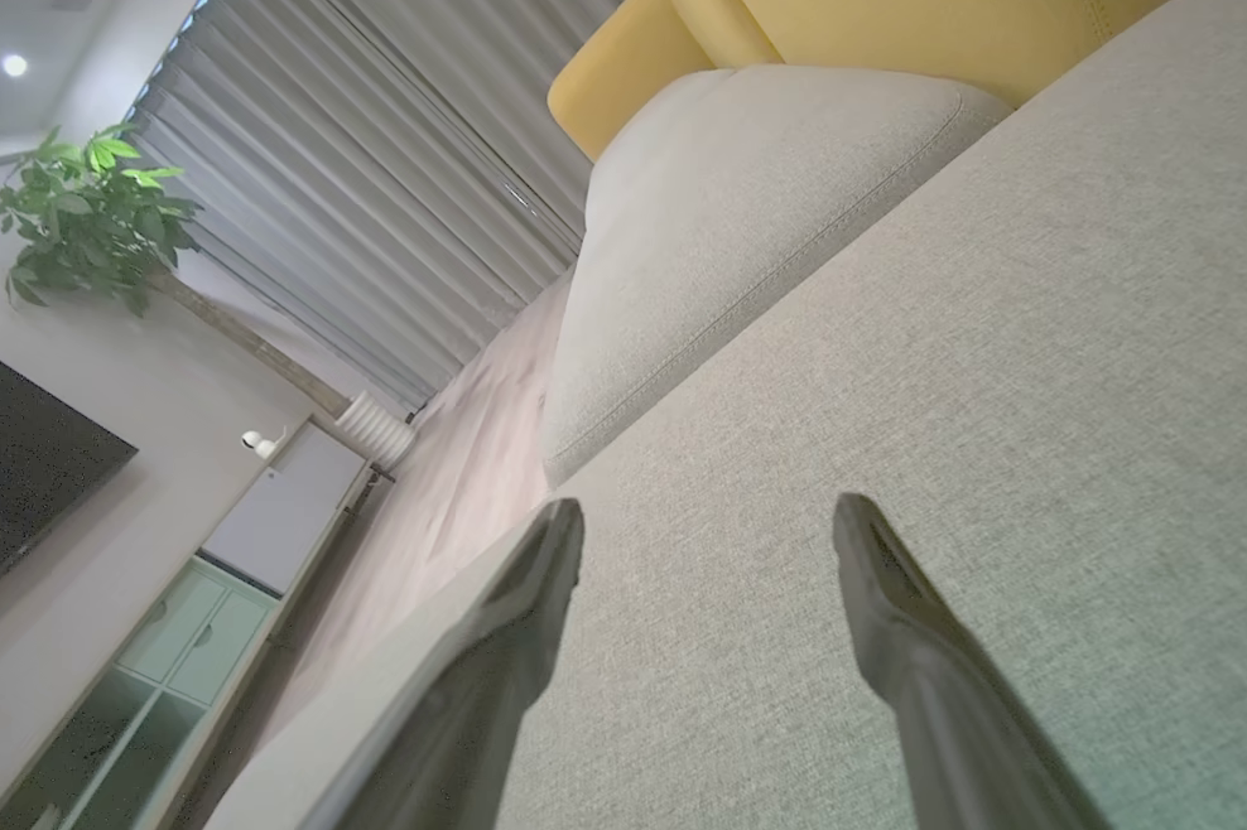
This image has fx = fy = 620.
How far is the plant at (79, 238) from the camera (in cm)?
254.5
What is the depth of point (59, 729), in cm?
156.7
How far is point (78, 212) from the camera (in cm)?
240.1
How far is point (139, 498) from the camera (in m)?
2.317
